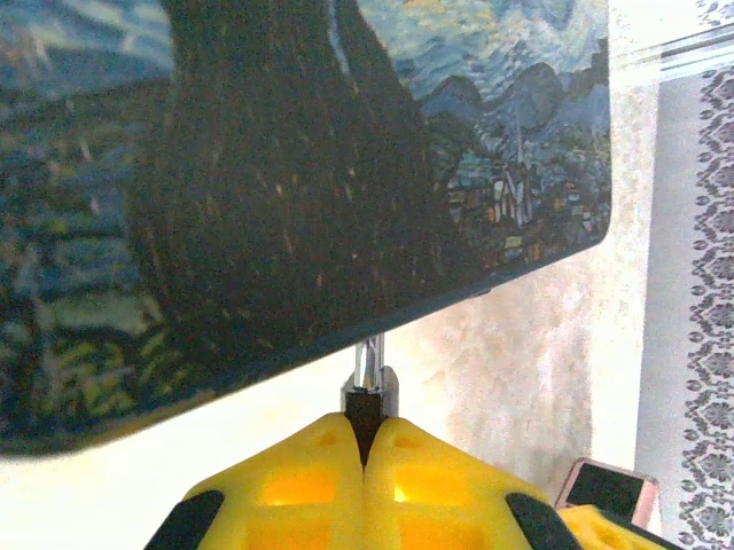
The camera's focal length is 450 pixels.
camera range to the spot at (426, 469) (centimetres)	7
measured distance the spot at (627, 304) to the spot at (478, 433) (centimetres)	32
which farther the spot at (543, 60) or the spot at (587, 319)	spot at (587, 319)
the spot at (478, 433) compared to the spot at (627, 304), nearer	spot at (478, 433)
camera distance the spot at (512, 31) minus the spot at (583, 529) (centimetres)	-5
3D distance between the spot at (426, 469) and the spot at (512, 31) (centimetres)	9
